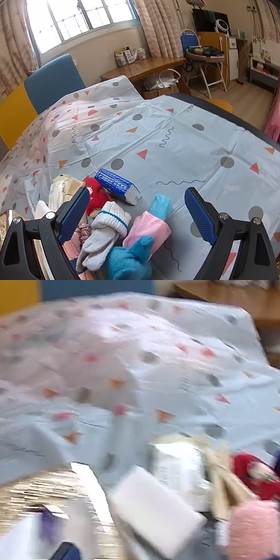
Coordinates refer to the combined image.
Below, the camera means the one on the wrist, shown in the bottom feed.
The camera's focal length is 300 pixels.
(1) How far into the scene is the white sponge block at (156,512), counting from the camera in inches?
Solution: approximately 11.9 in
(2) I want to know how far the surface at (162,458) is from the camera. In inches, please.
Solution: approximately 14.2 in
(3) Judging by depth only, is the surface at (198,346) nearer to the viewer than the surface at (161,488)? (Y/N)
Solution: N
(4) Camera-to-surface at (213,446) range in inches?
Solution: approximately 14.4 in
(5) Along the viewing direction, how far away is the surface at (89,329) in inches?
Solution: approximately 24.5 in
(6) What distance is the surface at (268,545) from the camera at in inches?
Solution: approximately 8.7 in
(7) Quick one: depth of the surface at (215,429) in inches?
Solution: approximately 17.5 in
